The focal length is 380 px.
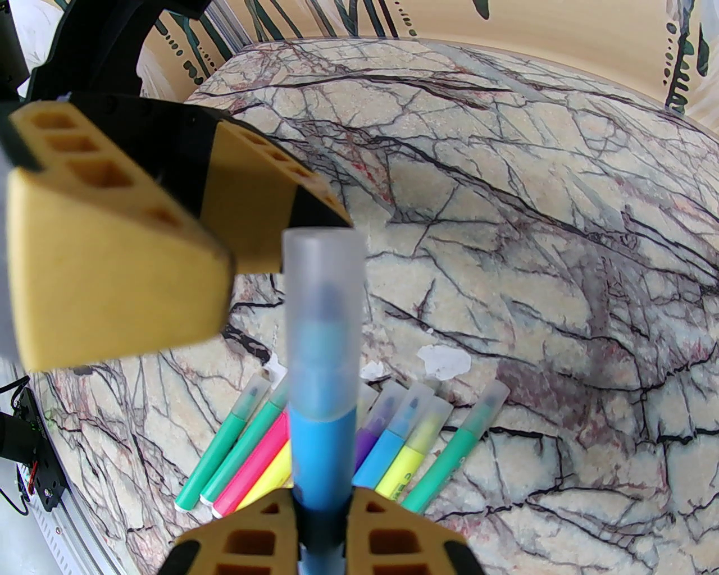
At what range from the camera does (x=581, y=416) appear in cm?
18.1

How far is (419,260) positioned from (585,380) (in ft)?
0.49

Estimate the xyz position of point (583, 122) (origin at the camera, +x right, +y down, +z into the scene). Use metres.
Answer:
(0.250, -0.162, 0.265)

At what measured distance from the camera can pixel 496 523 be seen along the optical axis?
6.86 inches

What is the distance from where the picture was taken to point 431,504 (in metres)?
0.20

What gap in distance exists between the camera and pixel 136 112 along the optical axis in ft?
0.34

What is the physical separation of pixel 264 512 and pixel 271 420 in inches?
7.21

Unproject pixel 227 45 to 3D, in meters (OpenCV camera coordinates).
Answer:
(-0.205, -0.524, 0.653)

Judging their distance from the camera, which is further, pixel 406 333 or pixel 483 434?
pixel 406 333

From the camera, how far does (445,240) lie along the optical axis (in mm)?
272

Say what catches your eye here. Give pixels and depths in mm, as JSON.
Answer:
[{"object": "blue pen", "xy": [321, 450], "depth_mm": 72}]

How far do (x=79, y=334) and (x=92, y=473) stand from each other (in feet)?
1.24

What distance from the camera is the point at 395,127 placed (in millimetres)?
346

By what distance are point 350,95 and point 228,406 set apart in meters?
0.35

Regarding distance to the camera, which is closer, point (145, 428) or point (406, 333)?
point (406, 333)

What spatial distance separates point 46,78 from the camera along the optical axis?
0.264 feet

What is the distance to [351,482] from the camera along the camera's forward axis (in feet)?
0.26

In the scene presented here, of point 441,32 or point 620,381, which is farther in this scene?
point 441,32
